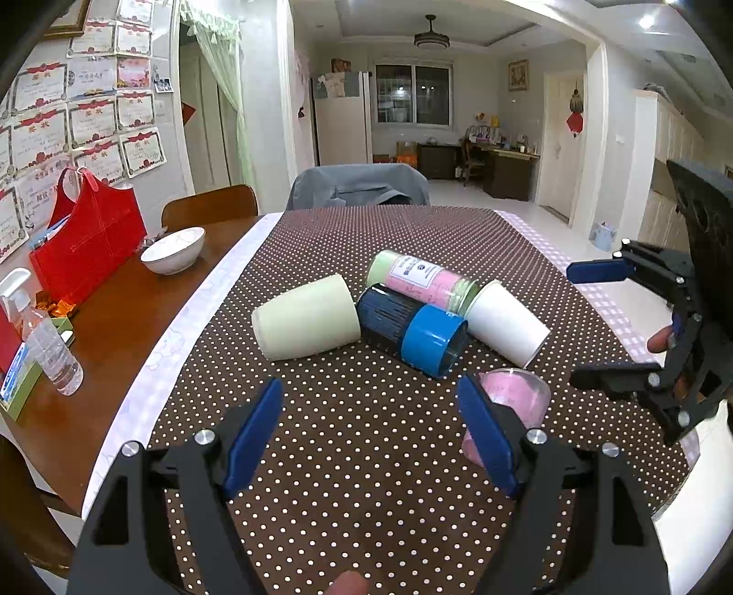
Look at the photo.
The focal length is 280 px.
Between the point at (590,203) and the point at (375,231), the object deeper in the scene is the point at (590,203).
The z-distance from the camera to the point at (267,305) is 11.0 inches.
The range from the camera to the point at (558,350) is 11.6 inches.
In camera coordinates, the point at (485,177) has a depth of 140.0 inches.
